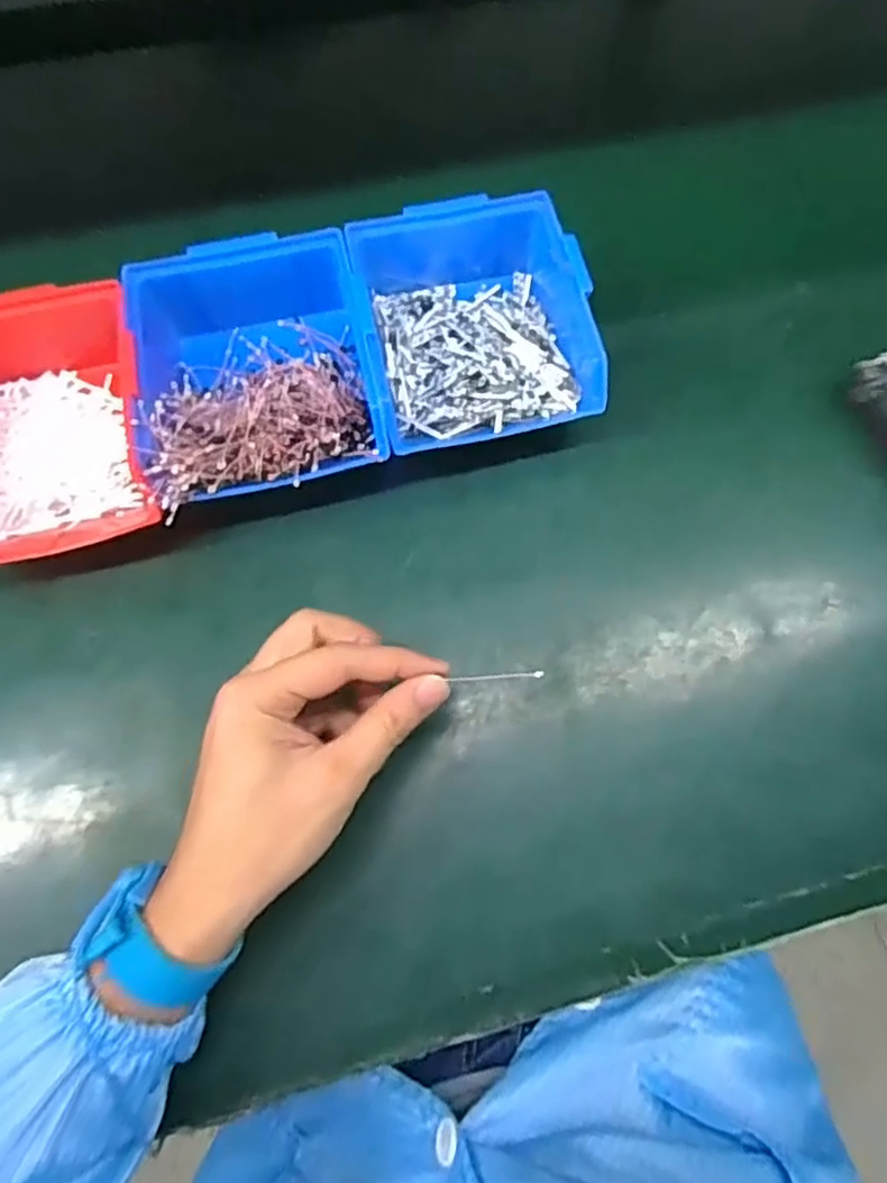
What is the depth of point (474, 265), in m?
0.40
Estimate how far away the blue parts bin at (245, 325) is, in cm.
40.6
